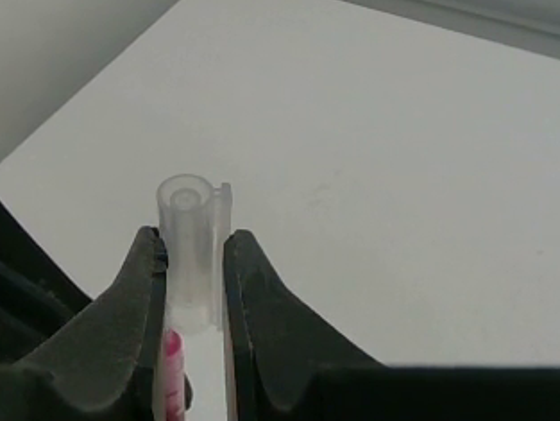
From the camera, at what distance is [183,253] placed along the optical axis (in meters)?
0.149

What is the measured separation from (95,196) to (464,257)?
0.353 meters

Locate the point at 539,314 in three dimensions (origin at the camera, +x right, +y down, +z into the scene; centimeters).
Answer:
(17.2, 6.8, 49.9)

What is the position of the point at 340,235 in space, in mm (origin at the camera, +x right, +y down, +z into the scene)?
(48, 19, 580)

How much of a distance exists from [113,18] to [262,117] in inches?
13.42

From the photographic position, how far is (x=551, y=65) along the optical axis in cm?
62.6

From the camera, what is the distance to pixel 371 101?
66.0cm

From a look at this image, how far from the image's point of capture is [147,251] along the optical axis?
0.418 ft

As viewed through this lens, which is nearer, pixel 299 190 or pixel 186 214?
pixel 186 214

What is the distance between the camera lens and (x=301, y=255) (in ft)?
1.896

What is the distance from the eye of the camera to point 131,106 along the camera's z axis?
0.756 meters

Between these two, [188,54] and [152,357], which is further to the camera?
[188,54]

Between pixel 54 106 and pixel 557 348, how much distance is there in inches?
26.32

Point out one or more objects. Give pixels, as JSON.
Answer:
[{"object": "clear pen cap", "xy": [192, 231]}]

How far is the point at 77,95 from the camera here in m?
0.795

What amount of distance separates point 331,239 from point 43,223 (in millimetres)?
294

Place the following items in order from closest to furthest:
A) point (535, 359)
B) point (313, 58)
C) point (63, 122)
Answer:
1. point (535, 359)
2. point (313, 58)
3. point (63, 122)

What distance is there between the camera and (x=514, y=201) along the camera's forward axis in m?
0.556
